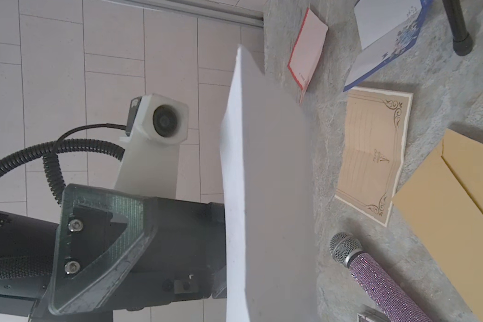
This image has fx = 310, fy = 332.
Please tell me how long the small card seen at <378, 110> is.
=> 7.4 inches
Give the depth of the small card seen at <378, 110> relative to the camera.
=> 18.7 inches
